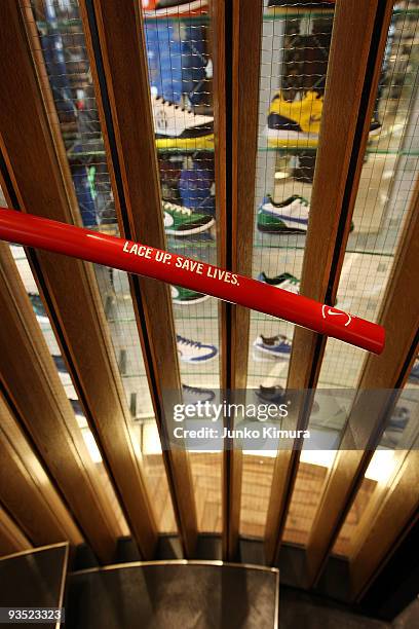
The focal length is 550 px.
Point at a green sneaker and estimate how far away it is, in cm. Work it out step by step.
Position in the image: (184, 220)
Edges: (164, 216), (212, 225)
Size in pixels = √((212 − 164)² + (225 − 216)²) = 49 px
True size ≈ 16.0 cm
Depth = focal length × true size / size in pixels = 550 × 16.0 / 49 = 179.6 cm
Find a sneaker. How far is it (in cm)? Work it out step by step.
Position in the image: (299, 120)
Edges: (268, 121), (377, 119)
Size in pixels = √((377 − 268)² + (121 − 119)²) = 109 px
True size ≈ 32.0 cm
Depth = focal length × true size / size in pixels = 550 × 32.0 / 109 = 161.5 cm
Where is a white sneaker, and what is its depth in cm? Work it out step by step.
Position in the image: (178, 120)
Edges: (153, 112), (213, 132)
Size in pixels = √((213 − 153)² + (132 − 112)²) = 63 px
True size ≈ 18.7 cm
Depth = focal length × true size / size in pixels = 550 × 18.7 / 63 = 163.3 cm
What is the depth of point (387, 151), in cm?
166.5
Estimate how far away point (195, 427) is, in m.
2.527
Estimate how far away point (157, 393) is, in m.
2.200
